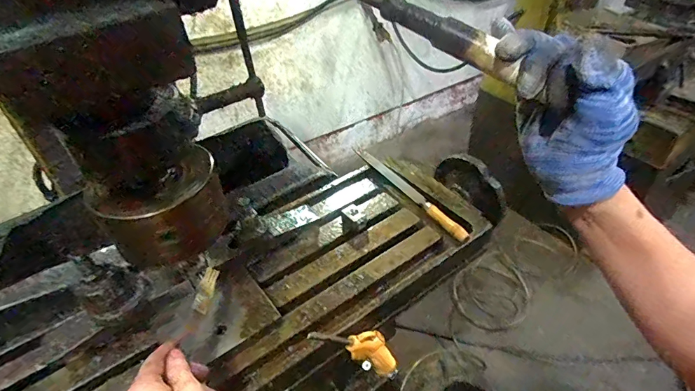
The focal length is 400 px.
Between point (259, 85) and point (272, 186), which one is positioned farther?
point (272, 186)

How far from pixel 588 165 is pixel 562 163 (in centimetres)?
1.6

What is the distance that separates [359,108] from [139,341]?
1757 mm

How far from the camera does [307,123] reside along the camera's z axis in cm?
194.0

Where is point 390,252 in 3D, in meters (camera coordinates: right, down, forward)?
(0.060, 0.080, 0.567)

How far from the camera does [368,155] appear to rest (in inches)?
28.83

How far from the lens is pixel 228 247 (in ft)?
1.774

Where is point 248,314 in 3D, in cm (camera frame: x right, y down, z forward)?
(-11.8, 14.1, 48.1)

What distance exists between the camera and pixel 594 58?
0.232 metres

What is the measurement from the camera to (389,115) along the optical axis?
7.473 ft

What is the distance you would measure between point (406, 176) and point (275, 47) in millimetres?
1175

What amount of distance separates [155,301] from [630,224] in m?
0.489

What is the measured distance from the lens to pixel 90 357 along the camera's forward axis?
0.466 metres

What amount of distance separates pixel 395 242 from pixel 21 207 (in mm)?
1468

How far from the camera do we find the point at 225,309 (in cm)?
48.6

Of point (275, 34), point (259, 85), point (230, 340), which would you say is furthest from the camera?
point (275, 34)

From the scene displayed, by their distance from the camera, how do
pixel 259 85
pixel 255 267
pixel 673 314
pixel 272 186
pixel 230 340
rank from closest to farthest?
pixel 673 314 → pixel 259 85 → pixel 230 340 → pixel 255 267 → pixel 272 186

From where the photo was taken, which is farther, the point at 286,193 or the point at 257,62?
the point at 257,62

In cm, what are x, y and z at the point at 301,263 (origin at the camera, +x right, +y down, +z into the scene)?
(-6.5, 9.5, 56.8)

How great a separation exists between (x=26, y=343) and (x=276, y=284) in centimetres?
30.9

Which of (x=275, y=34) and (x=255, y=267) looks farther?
(x=275, y=34)

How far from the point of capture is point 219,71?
1.559 metres

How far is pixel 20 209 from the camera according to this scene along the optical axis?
1.420m
